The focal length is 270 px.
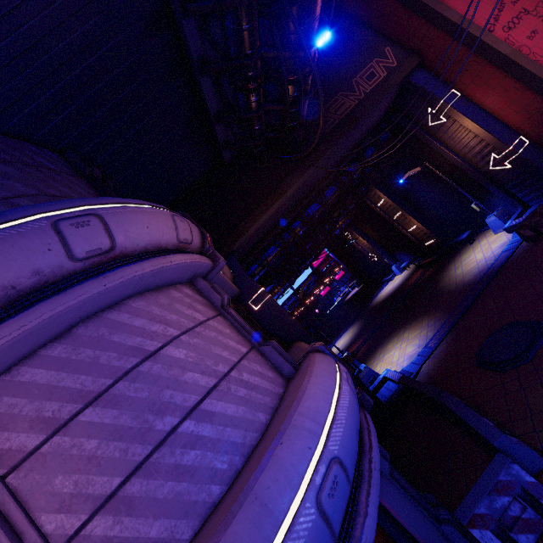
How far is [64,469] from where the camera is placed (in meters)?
3.12

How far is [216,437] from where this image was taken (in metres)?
3.74

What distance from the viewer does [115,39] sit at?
20.3ft

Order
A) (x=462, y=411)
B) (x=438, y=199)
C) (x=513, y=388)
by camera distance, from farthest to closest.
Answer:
(x=438, y=199), (x=513, y=388), (x=462, y=411)

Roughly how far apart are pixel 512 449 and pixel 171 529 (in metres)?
6.37

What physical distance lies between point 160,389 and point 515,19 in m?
18.7

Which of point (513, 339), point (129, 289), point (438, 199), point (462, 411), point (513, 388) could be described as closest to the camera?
point (129, 289)

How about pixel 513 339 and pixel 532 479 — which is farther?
pixel 513 339

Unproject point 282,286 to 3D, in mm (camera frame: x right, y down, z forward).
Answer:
(1054, 1366, 24984)

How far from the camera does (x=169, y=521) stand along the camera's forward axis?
3133mm

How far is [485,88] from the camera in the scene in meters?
12.4

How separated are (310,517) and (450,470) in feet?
20.6

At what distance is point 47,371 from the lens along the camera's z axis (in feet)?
11.5

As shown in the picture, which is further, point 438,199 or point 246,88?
point 438,199

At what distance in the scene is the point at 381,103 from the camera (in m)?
13.3

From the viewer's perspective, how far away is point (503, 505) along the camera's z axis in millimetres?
4820

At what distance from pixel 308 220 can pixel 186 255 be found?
11.6 m

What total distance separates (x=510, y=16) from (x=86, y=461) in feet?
64.6

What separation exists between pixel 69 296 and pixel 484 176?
737 inches

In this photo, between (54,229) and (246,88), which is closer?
(54,229)

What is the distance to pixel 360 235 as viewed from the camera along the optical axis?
2902cm

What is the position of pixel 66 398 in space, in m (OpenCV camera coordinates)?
(-2.58, 1.60, 3.42)

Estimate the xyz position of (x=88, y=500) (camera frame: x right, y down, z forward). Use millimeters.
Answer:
(-2060, 2576, 3059)
